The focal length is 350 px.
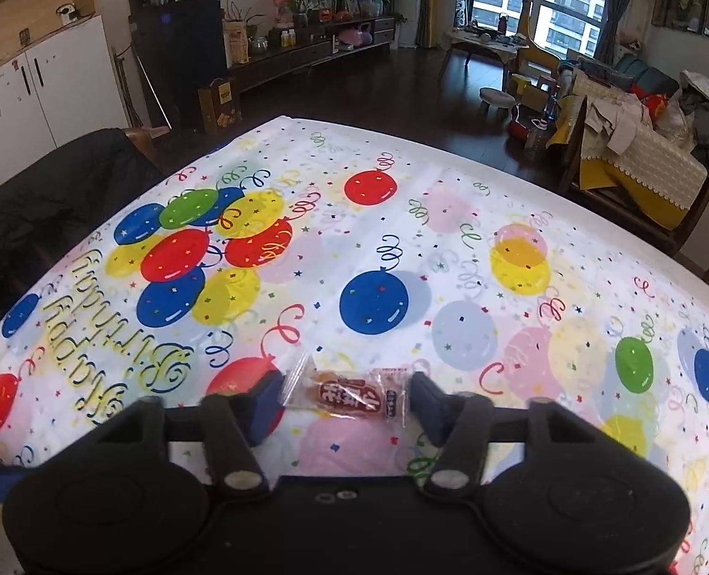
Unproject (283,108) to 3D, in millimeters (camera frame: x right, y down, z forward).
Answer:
(-461, -1177, 2055)

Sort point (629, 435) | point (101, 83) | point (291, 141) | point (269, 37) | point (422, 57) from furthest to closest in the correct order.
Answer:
point (422, 57), point (269, 37), point (101, 83), point (291, 141), point (629, 435)

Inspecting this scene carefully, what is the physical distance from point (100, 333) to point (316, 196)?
180 mm

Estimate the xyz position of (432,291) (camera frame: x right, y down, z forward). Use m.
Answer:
(0.046, 0.002, 0.202)

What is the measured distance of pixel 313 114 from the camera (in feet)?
6.544

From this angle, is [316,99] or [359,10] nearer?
[316,99]

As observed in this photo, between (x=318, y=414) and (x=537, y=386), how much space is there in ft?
0.376

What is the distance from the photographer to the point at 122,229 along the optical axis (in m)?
0.230

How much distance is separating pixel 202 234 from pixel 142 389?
4.62 inches

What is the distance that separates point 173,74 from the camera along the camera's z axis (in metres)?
1.452

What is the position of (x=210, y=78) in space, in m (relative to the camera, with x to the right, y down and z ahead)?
(-0.840, -1.237, 1.674)

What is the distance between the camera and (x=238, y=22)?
65.92 inches

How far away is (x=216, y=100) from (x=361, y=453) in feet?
6.799

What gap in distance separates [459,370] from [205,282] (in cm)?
15.5

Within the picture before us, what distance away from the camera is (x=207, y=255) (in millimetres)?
216

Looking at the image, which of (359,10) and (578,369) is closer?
(578,369)

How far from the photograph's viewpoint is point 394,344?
7.04 inches

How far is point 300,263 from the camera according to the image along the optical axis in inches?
8.36

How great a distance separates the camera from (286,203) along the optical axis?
25.2cm

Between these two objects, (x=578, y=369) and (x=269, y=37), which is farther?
(x=269, y=37)

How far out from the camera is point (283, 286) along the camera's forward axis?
201mm

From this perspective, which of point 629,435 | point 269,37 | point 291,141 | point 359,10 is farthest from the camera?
point 359,10

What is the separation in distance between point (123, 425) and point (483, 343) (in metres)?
0.169
